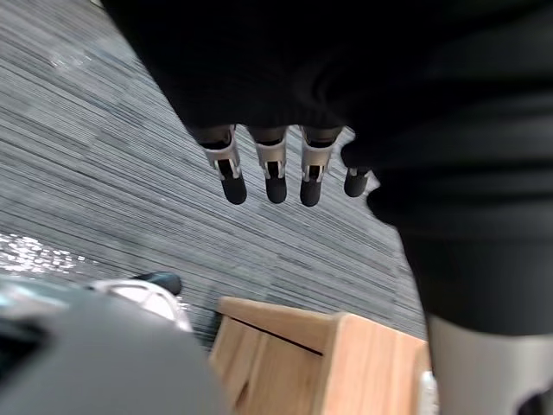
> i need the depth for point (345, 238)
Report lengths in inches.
41.7 in
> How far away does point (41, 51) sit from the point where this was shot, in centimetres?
66.9 cm
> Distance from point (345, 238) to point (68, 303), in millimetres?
982 mm
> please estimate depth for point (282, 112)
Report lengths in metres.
0.086 m
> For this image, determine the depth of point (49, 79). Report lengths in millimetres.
660 mm
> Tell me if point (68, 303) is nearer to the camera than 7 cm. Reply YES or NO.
NO
